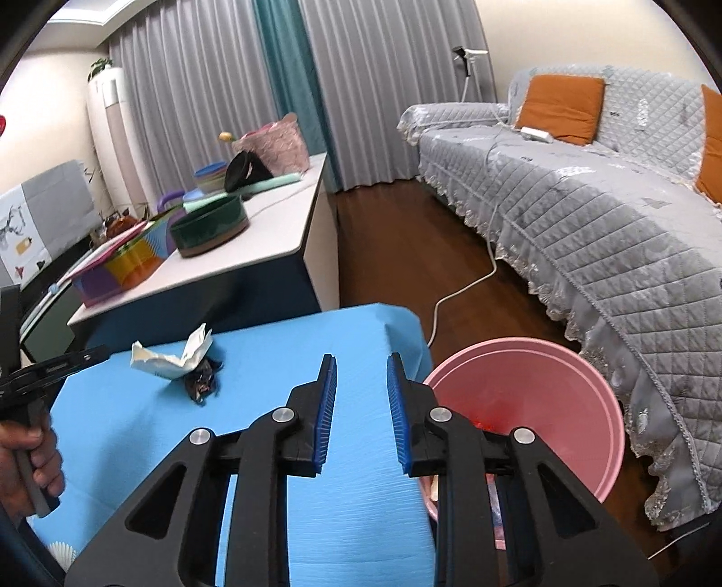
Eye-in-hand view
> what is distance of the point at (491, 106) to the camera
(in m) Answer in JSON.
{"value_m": 1.31}
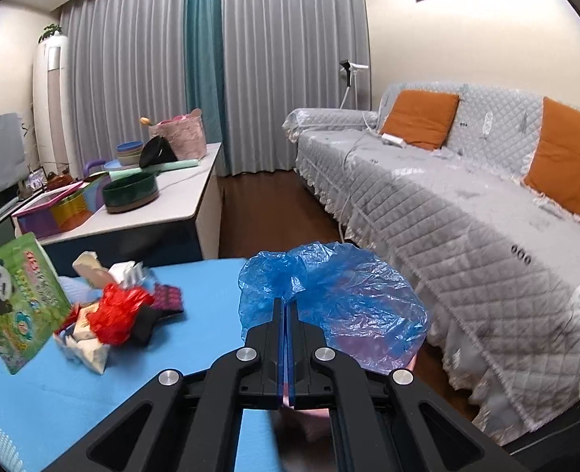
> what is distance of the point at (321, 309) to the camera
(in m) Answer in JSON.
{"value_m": 0.12}
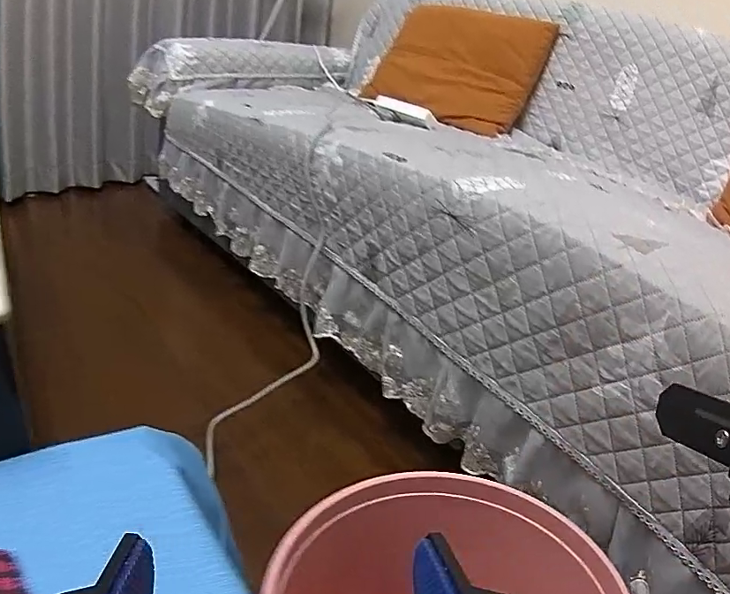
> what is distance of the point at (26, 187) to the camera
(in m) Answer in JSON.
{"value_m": 1.81}
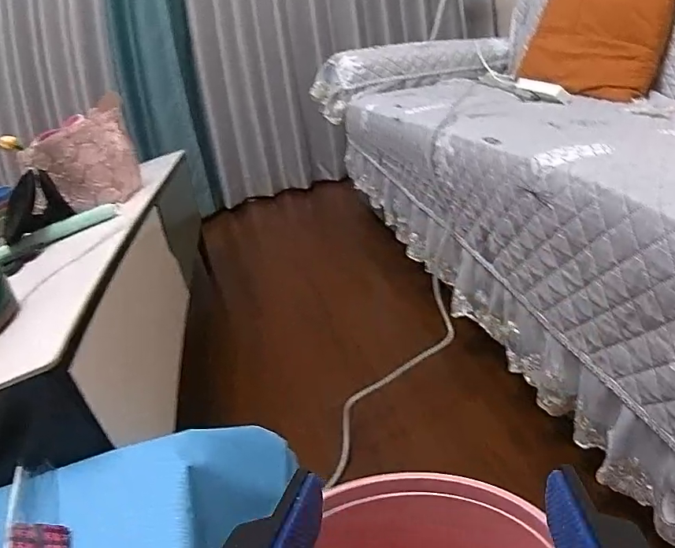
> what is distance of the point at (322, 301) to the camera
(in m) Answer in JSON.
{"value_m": 1.24}
